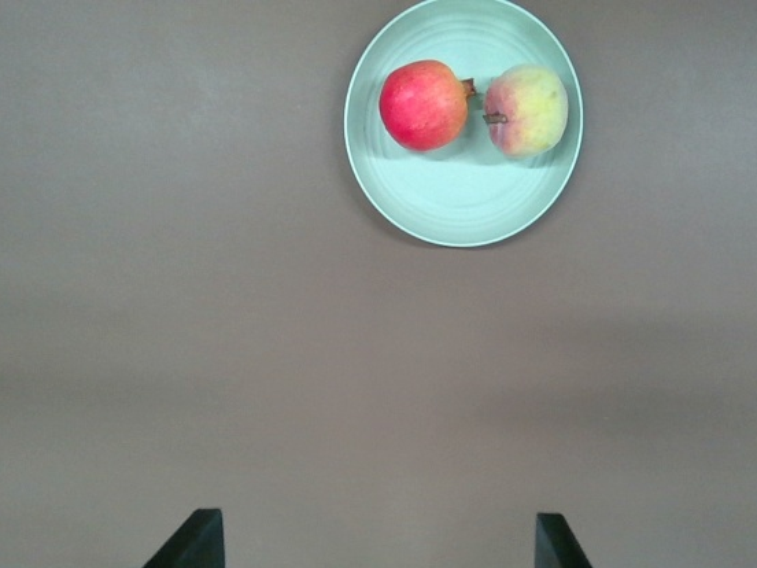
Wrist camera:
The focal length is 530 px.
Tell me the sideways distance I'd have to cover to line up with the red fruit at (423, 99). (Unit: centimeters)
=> Right by 1.7 centimeters.
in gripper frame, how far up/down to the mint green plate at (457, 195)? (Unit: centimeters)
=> Up by 15.2 centimeters.
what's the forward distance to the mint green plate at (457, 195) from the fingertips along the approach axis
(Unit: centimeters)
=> ~39.0 centimeters.
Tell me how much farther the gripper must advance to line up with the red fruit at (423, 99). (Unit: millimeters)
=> ~312 millimeters.
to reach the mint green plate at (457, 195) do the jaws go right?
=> Yes.
